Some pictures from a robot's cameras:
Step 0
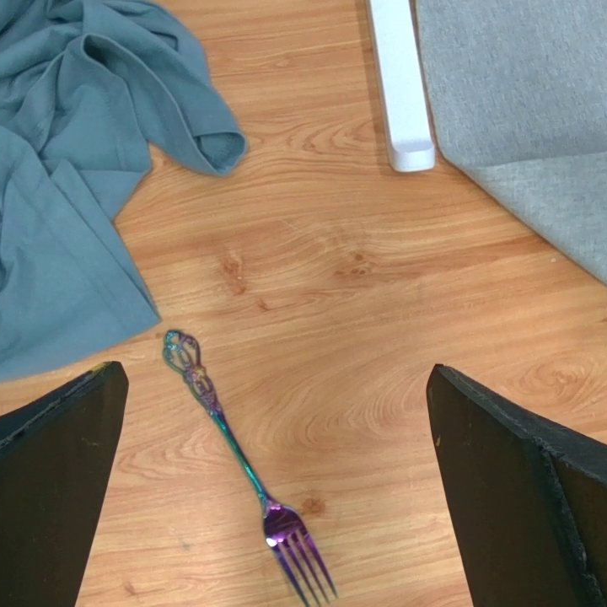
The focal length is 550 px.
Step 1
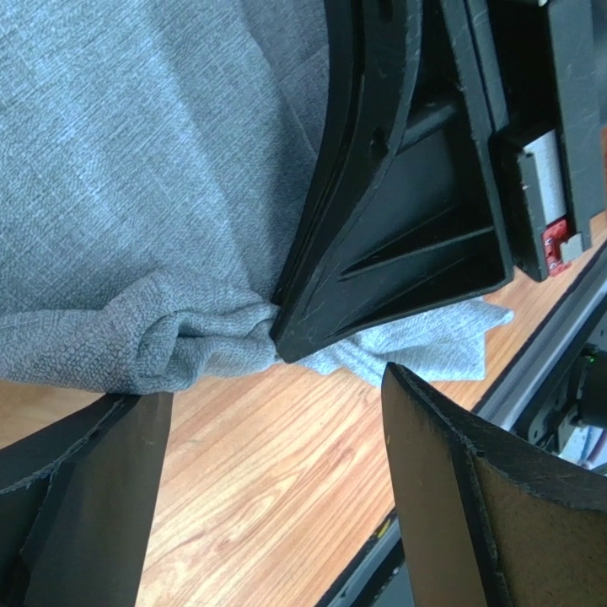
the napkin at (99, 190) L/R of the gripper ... Left
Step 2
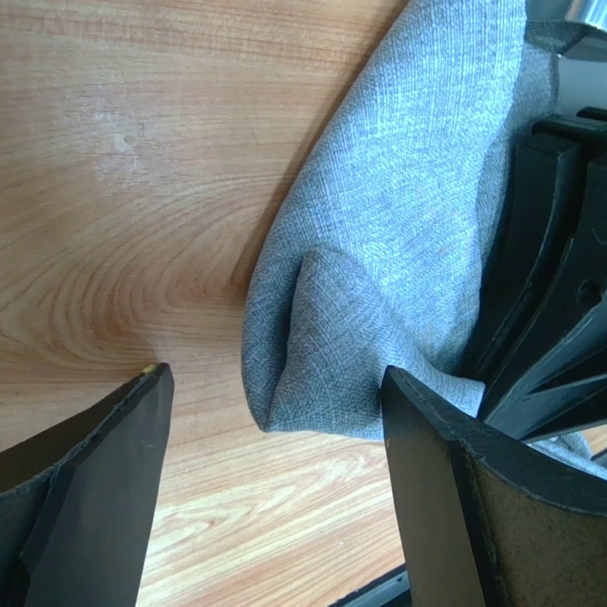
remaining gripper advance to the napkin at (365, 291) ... 2.3cm
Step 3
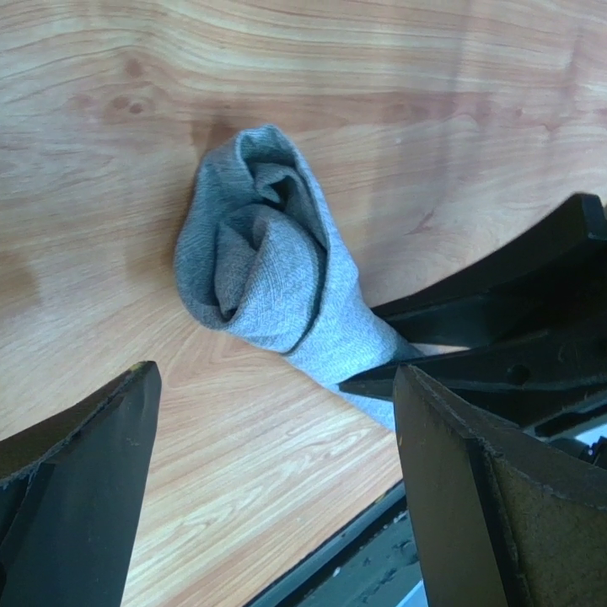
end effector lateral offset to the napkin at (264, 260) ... 0.5cm left
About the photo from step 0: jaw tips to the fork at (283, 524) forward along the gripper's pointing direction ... 4.2cm
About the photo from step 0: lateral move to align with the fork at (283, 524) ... 0.3cm right
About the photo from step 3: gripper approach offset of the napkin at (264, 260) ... 5.0cm
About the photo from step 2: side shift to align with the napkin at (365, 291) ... 2.5cm right
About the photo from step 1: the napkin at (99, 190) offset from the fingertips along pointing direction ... 3.8cm
